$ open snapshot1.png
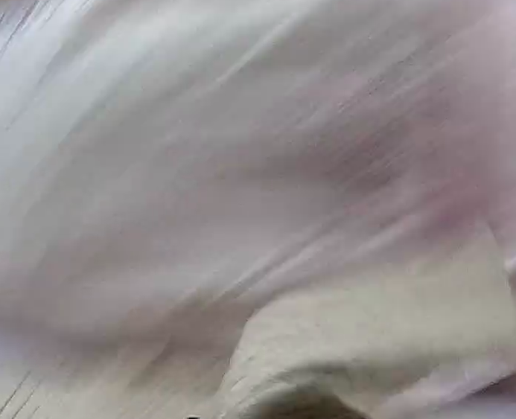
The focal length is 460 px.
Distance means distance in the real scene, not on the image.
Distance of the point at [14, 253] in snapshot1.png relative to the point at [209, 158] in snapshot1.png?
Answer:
17.9 cm
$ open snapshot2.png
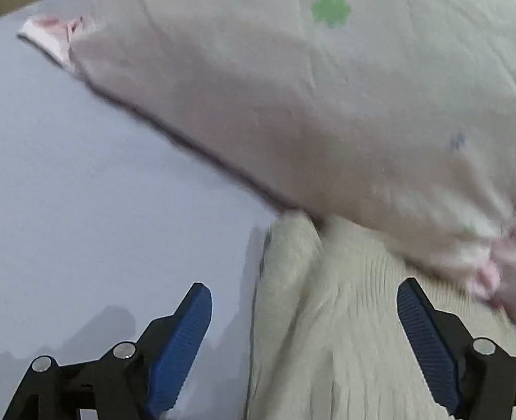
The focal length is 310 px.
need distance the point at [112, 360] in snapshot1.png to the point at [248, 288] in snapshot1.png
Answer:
12.7 cm
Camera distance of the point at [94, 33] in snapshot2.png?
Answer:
17.5 cm
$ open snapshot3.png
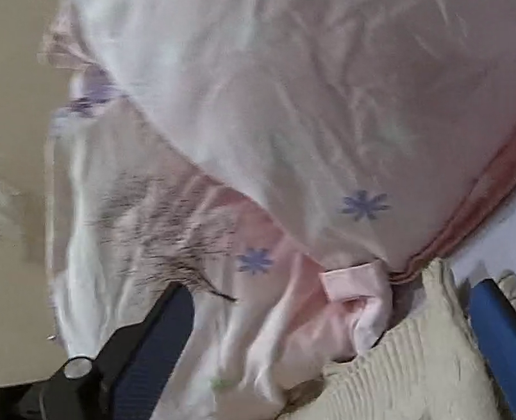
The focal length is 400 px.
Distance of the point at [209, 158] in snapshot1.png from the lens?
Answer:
26.4 cm
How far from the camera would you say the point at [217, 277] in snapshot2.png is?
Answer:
19.1 cm
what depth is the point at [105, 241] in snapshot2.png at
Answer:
16.4 cm
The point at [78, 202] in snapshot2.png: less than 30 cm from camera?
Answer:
yes
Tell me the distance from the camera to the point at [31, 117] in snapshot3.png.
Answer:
46.0 cm
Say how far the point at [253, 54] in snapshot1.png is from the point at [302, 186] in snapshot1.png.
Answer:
8.0 cm
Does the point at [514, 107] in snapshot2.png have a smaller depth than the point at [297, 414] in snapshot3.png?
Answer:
yes
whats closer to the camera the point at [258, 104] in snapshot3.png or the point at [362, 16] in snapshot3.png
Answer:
the point at [362, 16] in snapshot3.png
